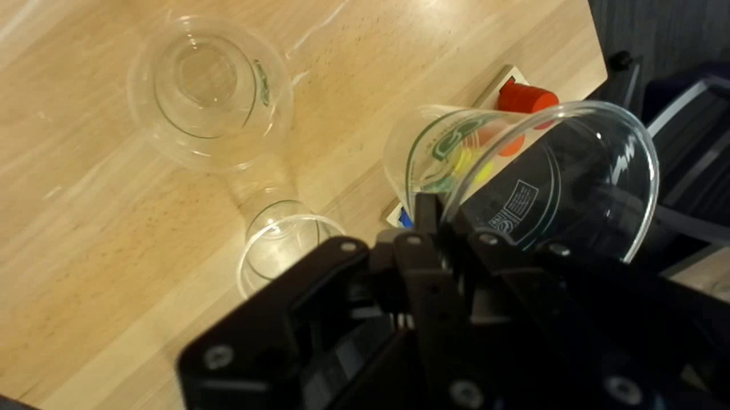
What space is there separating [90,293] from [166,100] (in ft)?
0.638

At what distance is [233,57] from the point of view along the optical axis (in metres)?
0.352

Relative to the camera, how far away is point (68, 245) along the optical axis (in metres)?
0.364

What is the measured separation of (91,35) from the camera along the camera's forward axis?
31.4 cm

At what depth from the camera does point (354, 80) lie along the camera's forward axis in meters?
0.393

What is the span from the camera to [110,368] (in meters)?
0.420

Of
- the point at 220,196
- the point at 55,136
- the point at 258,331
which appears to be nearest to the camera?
the point at 258,331

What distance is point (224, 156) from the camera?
1.250ft

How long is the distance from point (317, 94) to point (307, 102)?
0.038 feet

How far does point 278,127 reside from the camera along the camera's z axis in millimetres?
387

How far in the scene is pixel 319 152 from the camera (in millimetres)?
411

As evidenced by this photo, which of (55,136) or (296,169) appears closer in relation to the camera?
(55,136)

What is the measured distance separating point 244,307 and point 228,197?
320mm

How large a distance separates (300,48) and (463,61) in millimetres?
166

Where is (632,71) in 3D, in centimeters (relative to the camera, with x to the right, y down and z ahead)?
(97.8, -49.6, 153.7)

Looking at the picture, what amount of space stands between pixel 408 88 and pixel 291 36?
123mm

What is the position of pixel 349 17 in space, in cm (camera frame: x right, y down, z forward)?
(-1.4, -16.7, 37.0)

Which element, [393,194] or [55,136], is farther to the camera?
[393,194]

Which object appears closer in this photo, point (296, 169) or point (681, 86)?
point (296, 169)

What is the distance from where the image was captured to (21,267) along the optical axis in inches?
14.12

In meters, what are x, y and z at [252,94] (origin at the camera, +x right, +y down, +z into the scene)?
(-0.100, -0.099, 0.368)

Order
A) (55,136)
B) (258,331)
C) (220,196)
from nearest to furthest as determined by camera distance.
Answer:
(258,331), (55,136), (220,196)

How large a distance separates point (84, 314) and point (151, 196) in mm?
133
